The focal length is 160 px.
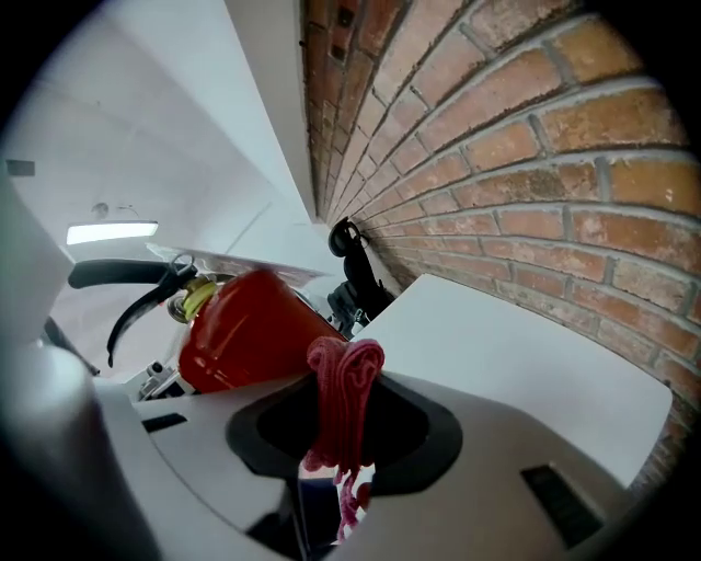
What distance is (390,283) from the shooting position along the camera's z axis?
149.3cm

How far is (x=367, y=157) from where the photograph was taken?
381 mm

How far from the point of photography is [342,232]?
0.863 metres

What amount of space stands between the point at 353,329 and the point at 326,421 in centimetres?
117.3

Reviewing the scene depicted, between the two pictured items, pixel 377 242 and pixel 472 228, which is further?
pixel 377 242

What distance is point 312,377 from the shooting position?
93mm

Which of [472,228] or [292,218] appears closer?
[472,228]

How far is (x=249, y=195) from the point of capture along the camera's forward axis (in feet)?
7.047

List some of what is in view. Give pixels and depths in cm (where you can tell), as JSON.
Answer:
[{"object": "cloth", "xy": [345, 393], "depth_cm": 8.5}, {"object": "extinguisher", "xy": [246, 330]}]

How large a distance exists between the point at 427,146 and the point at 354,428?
38.8 cm

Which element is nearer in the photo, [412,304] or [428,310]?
[428,310]

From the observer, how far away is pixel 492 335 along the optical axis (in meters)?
0.294

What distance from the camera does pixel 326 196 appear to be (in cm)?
105.8

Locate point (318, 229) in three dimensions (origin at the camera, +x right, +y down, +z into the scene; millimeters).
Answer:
(-431, -943, 2475)

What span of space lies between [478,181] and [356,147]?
0.339m

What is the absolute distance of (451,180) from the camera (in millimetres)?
238

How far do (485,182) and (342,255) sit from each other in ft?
2.316

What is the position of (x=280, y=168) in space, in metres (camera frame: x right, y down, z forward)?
(-0.290, -0.546, 0.616)
